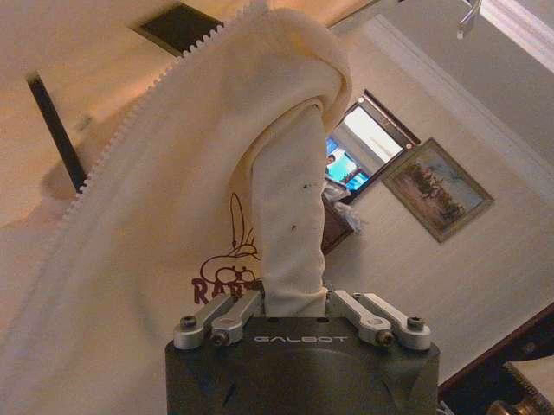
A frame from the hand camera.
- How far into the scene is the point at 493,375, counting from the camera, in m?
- 2.84 metres
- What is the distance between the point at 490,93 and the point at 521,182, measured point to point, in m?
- 0.87 metres
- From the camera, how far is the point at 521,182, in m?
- 3.07 metres
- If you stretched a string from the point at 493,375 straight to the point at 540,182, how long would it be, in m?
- 1.75 metres
